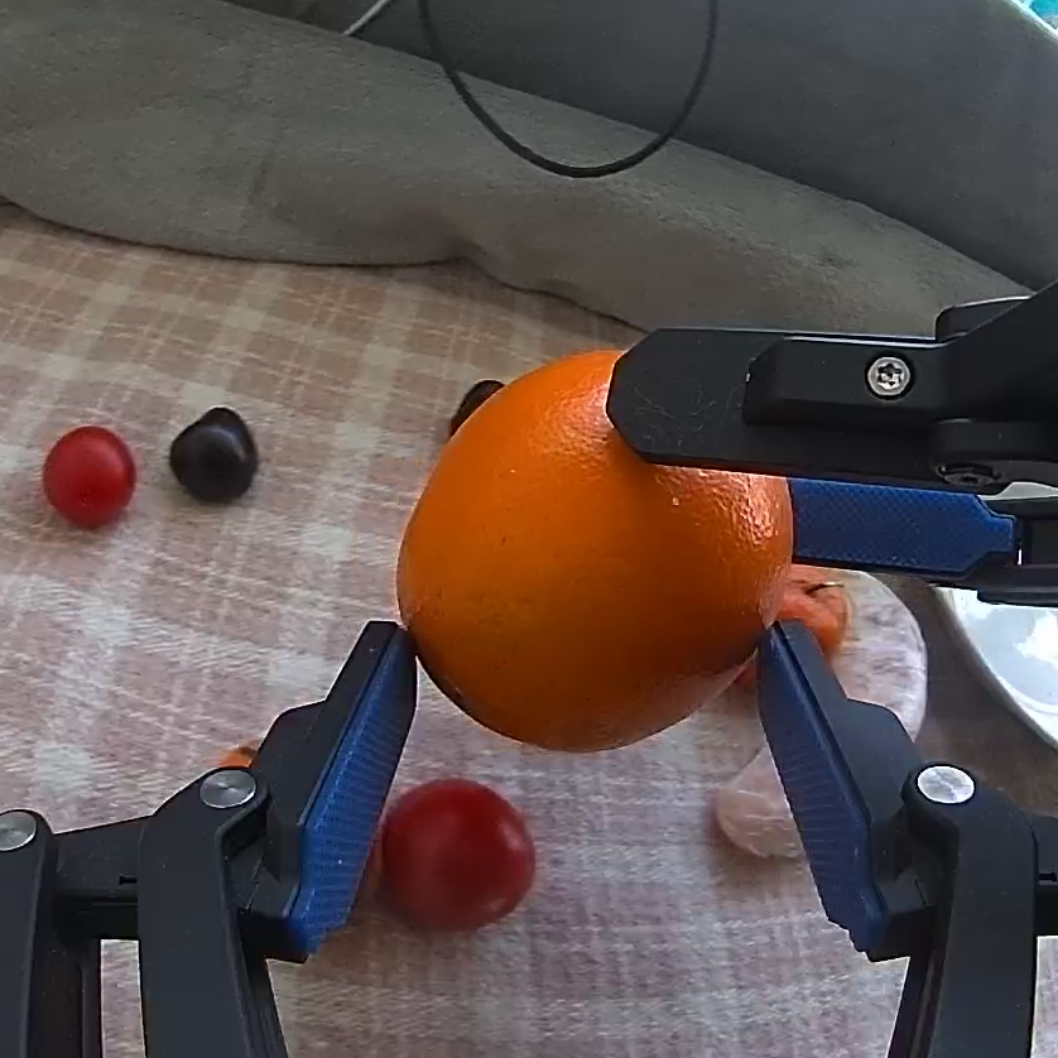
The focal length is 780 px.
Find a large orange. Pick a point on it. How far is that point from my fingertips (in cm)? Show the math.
Where the fingertips would meet: at (586, 638), depth ~ 13.1 cm
Large orange: at (585, 590), depth ~ 10.0 cm
Forward = object depth - fingertip depth = 10.0 - 13.1 = -3.1 cm
Right of the fingertips ~ 0.0 cm
Down from the fingertips ~ -1.5 cm
Distance = sqrt(forward**2 + right**2 + down**2) = sqrt((-3.1)**2 + 0.0**2 + (-1.5)**2) = 3.4 cm
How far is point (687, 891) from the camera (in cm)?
16.4
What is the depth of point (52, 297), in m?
0.21
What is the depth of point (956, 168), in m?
0.32
